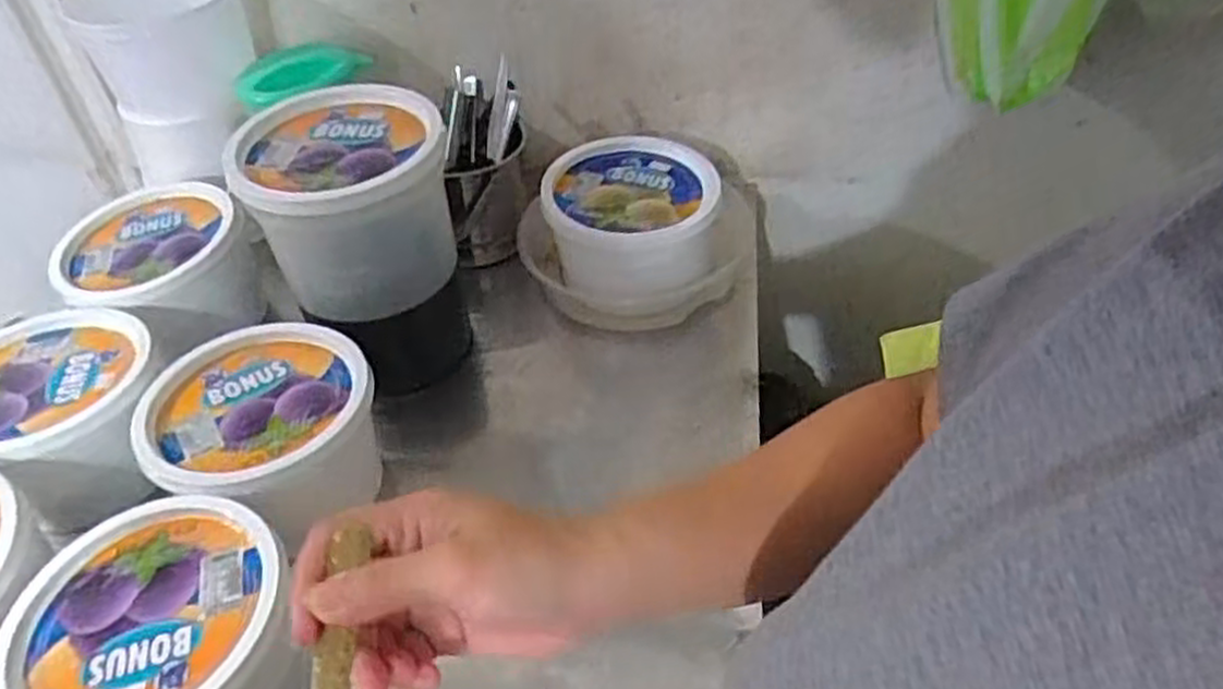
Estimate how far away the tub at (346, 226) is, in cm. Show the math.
Edges: (339, 85), (339, 322)
Physical size: about 20.0 cm
Size in the image = 322 - 85 = 237 px
Focal length: about 860 px
Depth = focal length * physical size / size in the image = 860 * 20.0 / 237 = 72.6 cm
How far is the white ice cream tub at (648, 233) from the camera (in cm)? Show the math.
Edges: (517, 233), (752, 233)
Physical size: about 23.6 cm
Size in the image = 752 - 517 = 235 px
Depth = focal length * physical size / size in the image = 860 * 23.6 / 235 = 86.4 cm
